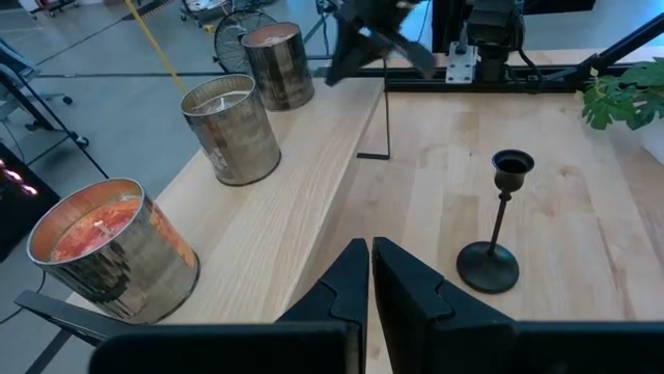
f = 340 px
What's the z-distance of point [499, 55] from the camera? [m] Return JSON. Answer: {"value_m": 0.626}
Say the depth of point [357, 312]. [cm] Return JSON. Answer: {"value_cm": 6.2}
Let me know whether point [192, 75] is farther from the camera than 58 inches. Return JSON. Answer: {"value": true}
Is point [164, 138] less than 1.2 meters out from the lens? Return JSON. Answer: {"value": false}
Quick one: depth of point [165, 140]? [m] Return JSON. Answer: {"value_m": 2.412}
